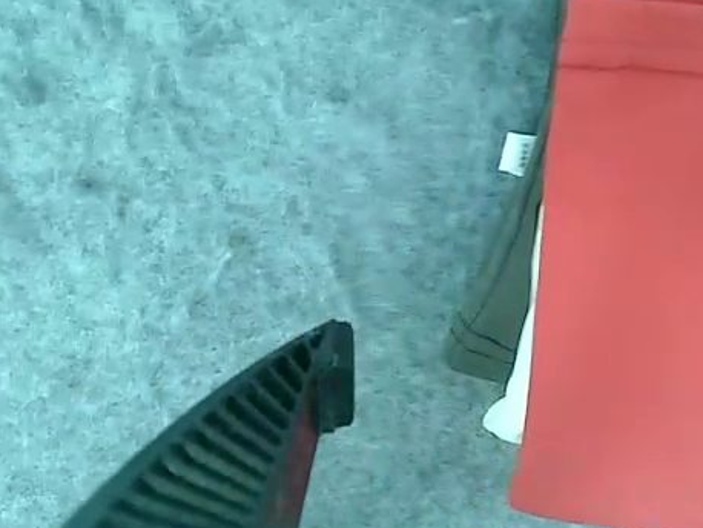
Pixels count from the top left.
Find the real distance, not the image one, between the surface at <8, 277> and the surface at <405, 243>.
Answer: 14.1 centimeters
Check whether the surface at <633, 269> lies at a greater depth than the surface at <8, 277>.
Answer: no
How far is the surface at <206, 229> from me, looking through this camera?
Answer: 25.0 centimeters
